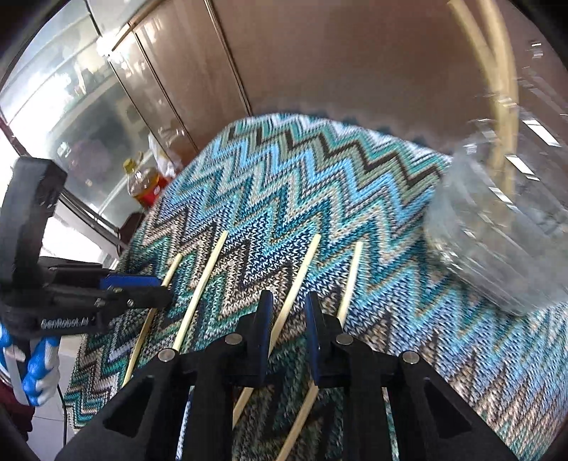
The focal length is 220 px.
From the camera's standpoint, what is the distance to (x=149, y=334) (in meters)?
0.161

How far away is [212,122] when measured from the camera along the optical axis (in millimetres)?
402

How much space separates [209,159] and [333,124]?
0.530 feet

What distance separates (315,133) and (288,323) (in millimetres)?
214

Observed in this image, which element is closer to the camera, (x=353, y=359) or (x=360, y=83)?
(x=353, y=359)

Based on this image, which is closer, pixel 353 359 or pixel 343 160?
pixel 353 359

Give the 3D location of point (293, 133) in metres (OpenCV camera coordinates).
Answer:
(0.006, -0.135, 0.250)

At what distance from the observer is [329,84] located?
0.697 ft

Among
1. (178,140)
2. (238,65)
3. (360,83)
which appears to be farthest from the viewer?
(178,140)

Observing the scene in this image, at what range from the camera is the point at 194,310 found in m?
0.165

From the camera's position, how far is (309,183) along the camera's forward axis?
20.4 cm

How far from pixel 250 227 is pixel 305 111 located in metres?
0.198

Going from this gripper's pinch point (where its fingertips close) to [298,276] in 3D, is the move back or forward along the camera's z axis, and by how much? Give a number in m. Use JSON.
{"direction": "forward", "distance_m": 0.032}

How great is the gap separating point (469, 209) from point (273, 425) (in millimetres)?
183

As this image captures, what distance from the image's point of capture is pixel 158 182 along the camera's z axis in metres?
0.729

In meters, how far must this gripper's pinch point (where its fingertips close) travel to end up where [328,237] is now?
0.067

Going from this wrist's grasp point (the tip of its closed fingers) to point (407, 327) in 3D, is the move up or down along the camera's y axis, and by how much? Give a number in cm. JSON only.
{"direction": "down", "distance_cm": 2.3}

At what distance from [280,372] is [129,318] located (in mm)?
164

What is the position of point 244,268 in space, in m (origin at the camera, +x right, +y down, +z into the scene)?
(-0.036, 0.022, 0.175)

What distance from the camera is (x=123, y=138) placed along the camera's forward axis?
0.681m

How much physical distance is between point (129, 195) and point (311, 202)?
0.976m

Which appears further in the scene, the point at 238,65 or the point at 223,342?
the point at 238,65

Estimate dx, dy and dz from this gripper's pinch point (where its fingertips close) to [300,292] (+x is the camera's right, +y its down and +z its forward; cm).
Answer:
(0.8, 0.1, 2.8)

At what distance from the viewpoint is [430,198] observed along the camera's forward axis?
171 mm

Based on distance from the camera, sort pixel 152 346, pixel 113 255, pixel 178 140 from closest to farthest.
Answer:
pixel 152 346
pixel 178 140
pixel 113 255

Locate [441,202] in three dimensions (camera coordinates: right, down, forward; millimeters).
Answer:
(101, -26, 117)

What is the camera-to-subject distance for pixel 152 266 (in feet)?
0.643
